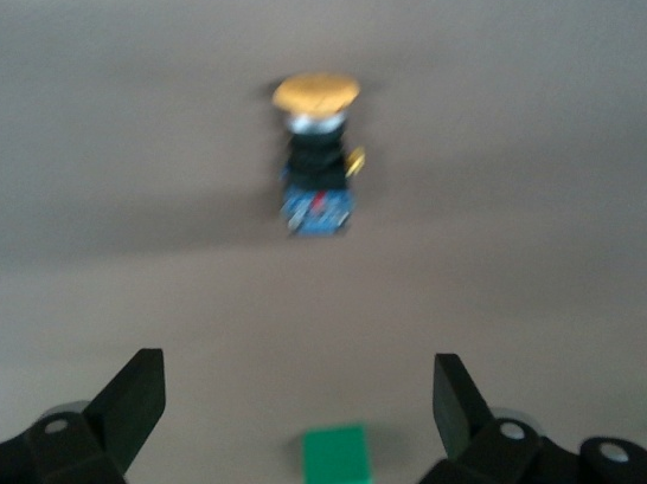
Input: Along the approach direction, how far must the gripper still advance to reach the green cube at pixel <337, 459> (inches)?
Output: Roughly 6.6in.
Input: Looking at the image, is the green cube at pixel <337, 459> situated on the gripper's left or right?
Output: For the green cube at pixel <337, 459>, it's right.
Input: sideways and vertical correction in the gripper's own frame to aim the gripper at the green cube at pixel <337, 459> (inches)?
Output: Move the gripper 0.7in to the right and 5.7in down.
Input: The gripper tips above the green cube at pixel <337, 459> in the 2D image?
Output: Yes.
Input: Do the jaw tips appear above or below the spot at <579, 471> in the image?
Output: The jaw tips appear above the spot at <579, 471> in the image.
